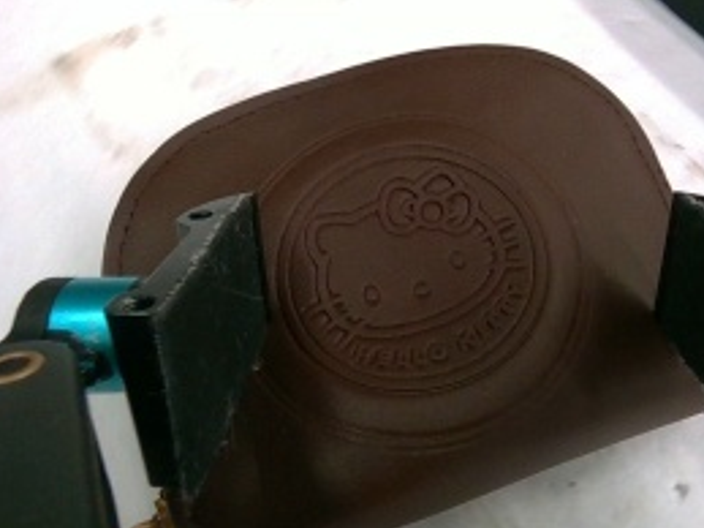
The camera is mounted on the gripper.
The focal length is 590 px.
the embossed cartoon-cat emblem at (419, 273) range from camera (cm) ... 9.8
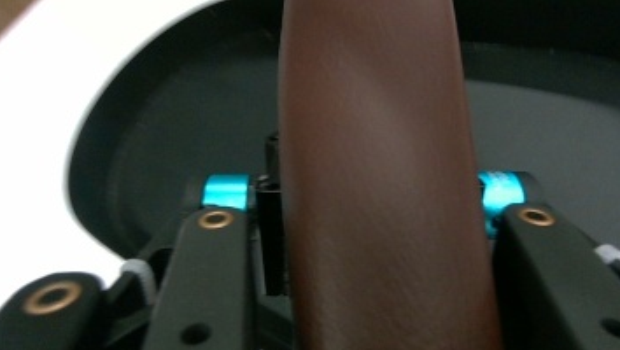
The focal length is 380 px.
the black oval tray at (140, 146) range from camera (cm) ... 22.4
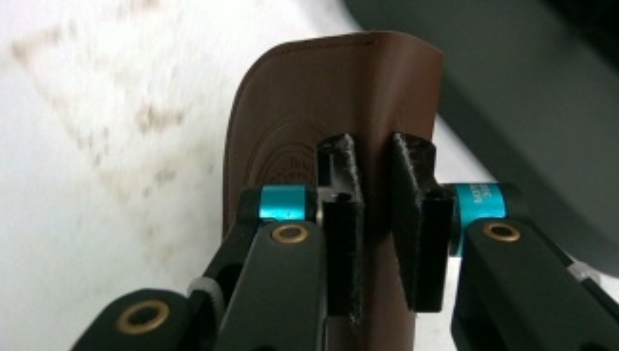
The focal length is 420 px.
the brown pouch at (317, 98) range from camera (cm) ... 11.1
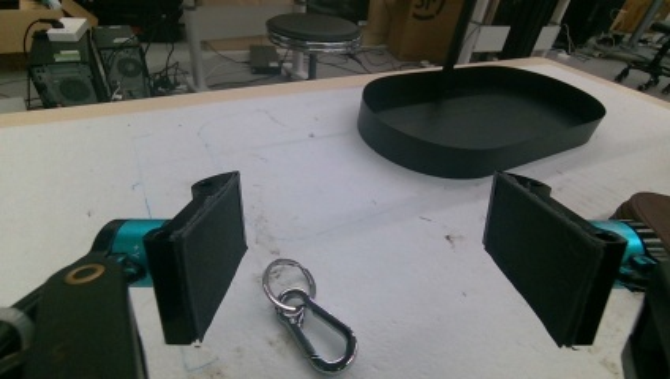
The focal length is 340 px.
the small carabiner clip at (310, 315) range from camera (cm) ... 17.6
